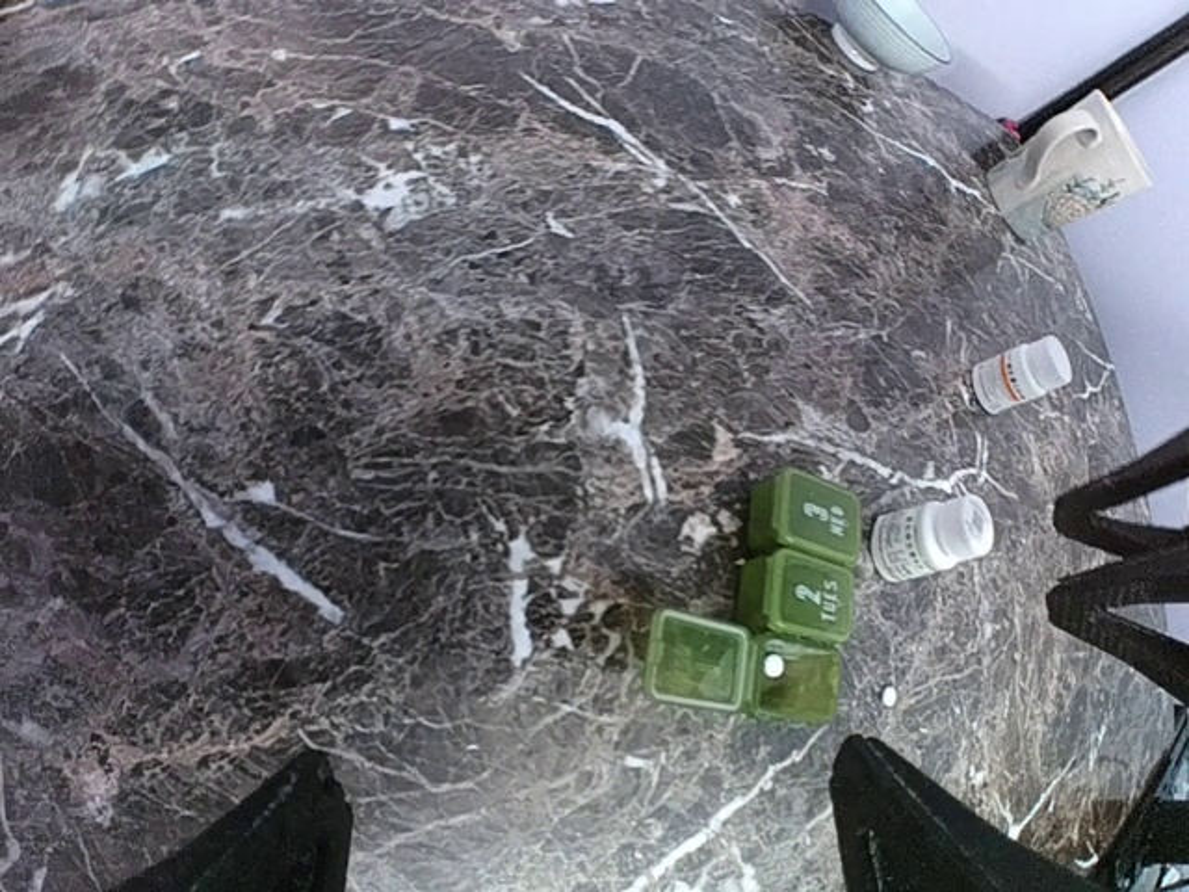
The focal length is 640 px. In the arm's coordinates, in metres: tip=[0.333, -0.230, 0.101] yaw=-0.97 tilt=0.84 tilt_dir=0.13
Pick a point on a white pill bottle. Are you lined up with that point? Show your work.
White pill bottle: at (1026, 372)
Going straight down, the gripper lands at: (452, 725)
Offset right in the picture ≈ 0.305 m
Offset up in the picture ≈ 0.152 m
Picture right, in the arm's axes = (cos(yaw), sin(yaw)) = (cos(-0.97), sin(-0.97)) = (0.565, -0.825)
Picture up, in the arm's axes = (-sin(yaw), cos(yaw)) = (0.825, 0.565)
Move = offset right · picture right + offset up · picture up = 0.305 · (0.565, -0.825) + 0.152 · (0.825, 0.565) = (0.298, -0.166) m
Target = tip + move = (0.333, -0.230) + (0.298, -0.166) = (0.631, -0.396) m
Length of the move = √(0.298² + (-0.166)²) = 0.341 m
Lined up (within 0.02 m)? 0.341 ≥ 0.02, so no
